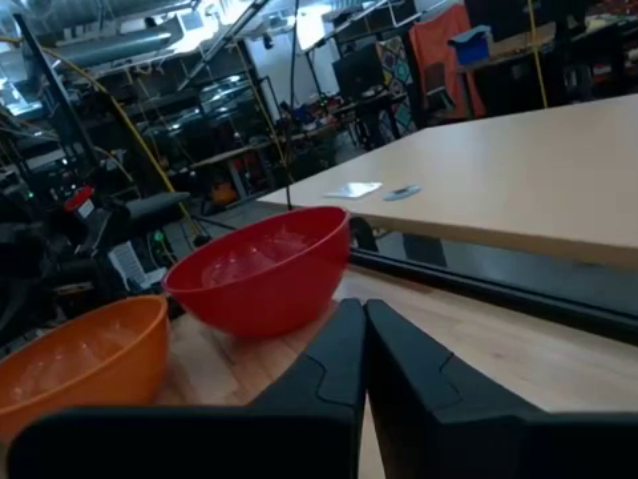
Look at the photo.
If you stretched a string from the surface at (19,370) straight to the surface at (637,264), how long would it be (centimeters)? 67.6
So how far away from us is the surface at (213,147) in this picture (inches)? 213.2
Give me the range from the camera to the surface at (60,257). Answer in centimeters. 54.9
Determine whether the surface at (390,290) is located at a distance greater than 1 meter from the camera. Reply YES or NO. NO
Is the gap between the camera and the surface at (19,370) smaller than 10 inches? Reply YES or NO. NO
